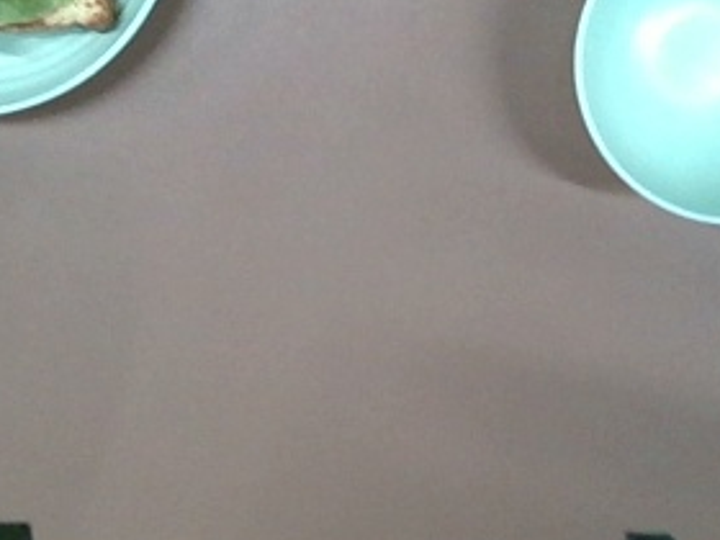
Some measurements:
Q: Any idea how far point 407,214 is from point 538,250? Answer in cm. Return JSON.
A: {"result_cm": 6.4}
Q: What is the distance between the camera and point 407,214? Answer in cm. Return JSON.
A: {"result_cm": 46.5}
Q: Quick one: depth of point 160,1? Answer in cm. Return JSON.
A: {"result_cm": 44.9}
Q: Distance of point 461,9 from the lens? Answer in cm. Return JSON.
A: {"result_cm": 44.5}
